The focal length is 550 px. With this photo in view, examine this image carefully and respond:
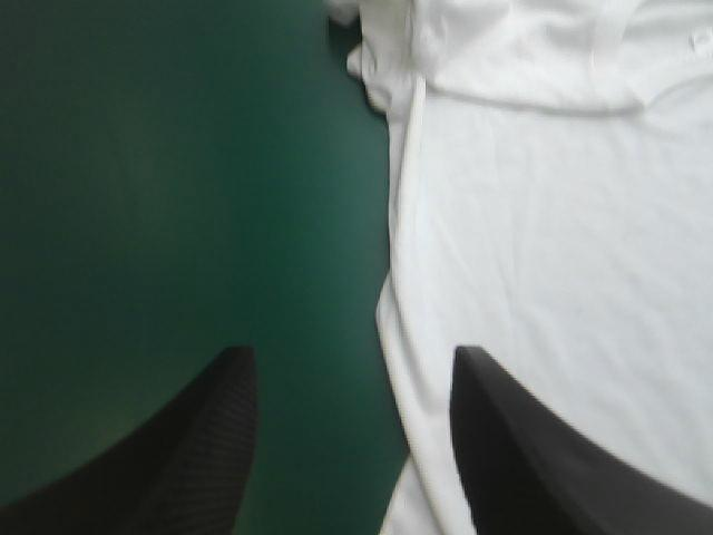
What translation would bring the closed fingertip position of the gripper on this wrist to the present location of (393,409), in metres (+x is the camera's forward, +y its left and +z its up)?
(0.254, -0.027, -0.084)

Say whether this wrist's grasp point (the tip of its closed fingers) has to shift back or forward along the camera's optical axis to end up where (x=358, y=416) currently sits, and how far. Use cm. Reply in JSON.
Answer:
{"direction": "forward", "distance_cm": 25.5}

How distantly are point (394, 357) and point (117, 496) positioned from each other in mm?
323

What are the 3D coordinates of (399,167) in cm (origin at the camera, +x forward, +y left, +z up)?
(41.9, -3.6, 5.5)

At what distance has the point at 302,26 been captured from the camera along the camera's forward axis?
0.459 m

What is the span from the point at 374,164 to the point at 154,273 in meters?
0.184

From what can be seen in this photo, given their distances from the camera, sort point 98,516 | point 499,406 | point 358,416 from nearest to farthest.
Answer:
1. point 98,516
2. point 499,406
3. point 358,416

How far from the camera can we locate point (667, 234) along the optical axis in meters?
0.395

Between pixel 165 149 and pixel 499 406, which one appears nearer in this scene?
pixel 499 406

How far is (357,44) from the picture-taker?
45.2 centimetres

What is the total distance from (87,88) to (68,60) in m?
0.033

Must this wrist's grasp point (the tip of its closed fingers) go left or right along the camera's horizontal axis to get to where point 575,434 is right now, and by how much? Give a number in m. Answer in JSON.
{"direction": "right", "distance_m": 0.032}

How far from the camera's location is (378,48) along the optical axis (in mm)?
428

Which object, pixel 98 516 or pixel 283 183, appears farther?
pixel 283 183

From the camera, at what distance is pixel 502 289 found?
0.390 meters

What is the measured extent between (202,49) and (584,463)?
454mm

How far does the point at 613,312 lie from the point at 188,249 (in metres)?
0.307

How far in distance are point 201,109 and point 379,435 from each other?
11.13 inches

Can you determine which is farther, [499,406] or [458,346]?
[458,346]

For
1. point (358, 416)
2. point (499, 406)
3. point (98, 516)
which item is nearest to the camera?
point (98, 516)

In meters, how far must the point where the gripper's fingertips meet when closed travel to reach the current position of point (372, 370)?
0.270

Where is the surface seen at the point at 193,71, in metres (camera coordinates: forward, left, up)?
(0.452, 0.129, 0.137)

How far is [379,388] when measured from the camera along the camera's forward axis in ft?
1.244

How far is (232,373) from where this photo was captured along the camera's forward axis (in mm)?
101

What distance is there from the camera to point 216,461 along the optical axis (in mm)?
90

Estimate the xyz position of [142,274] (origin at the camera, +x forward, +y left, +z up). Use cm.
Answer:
(40.8, 15.5, -2.6)

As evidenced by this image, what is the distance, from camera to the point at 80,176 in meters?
0.428
